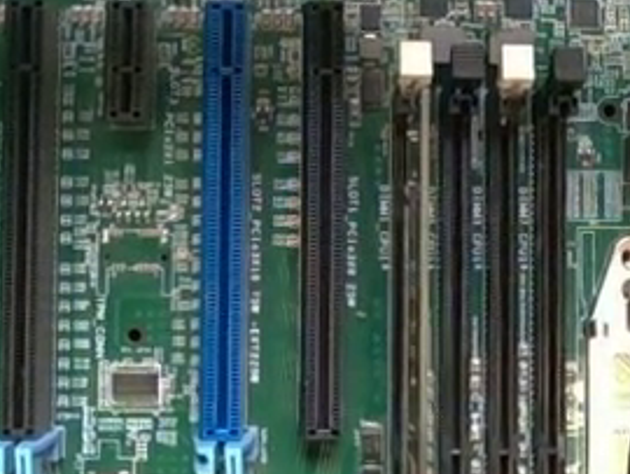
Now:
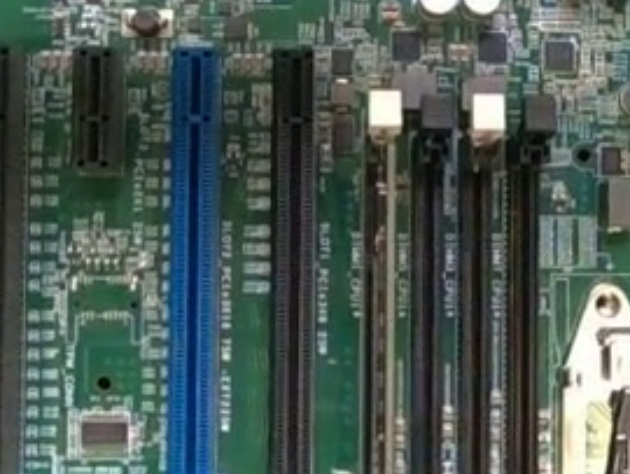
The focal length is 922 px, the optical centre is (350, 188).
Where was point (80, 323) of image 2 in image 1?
[111, 275]
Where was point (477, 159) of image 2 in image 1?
[504, 112]
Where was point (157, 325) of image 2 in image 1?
[187, 278]
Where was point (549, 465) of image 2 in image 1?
[576, 417]
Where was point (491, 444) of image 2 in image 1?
[518, 396]
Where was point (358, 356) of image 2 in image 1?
[386, 308]
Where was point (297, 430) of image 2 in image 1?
[327, 380]
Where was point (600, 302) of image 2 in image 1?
[626, 255]
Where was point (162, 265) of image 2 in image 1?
[192, 217]
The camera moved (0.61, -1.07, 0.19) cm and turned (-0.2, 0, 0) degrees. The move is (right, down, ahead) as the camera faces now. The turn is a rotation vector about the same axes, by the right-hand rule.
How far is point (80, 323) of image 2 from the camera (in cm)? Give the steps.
In image 1: (111, 275)
Lens distortion: small
With the camera's turn undone = (111, 275) rotated by (0.2, 0, 0) degrees = (111, 272)
Disparity in y = 272 - 323 = -51 px
Pixels from centre = 272 - 188 = 84 px
Depth = (focal length · move down - pixels from centre · move ahead) / disparity = (922 · (-1.07) - 84 · 0.19) / (-51) = (-986.54 - 15.96) / (-51) = -1002.5 / (-51) = 19.7 cm
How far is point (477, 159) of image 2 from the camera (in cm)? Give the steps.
In image 1: (504, 112)
Lens distortion: small
With the camera's turn undone = (504, 112) rotated by (0.2, 0, 0) degrees = (504, 109)
Disparity in y = 109 - 159 = -50 px
Pixels from centre = 109 - 188 = -79 px
Depth = (focal length · move down - pixels from centre · move ahead) / disparity = (922 · (-1.07) - (-79) · 0.19) / (-50) = (-986.54 - (-15.01)) / (-50) = -971.53 / (-50) = 19.4 cm
